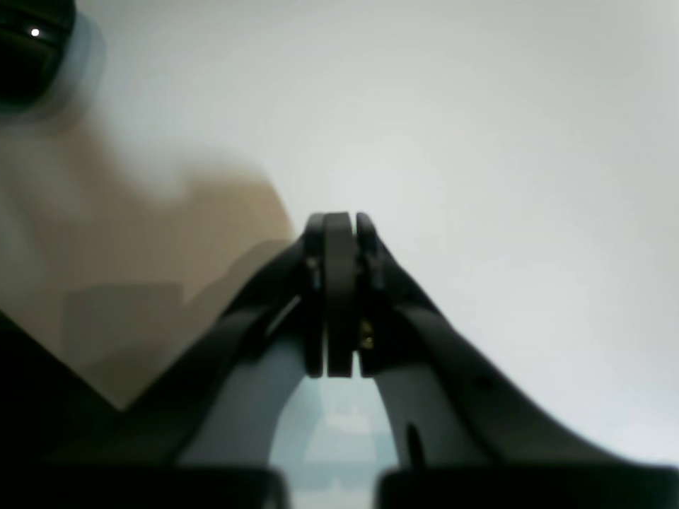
nearer of the spot at (356, 449) and the spot at (228, 418)	the spot at (228, 418)
measured depth of the spot at (657, 353)	140 millimeters
d(the spot at (155, 42), the spot at (548, 218))	192 millimeters
the spot at (548, 218) range from camera	151 millimeters
distance from camera to the spot at (236, 270)	159 millimeters
more remote of the spot at (126, 390) and the spot at (155, 42)	the spot at (155, 42)
Distance (the spot at (356, 449), the spot at (657, 353))	116 millimeters
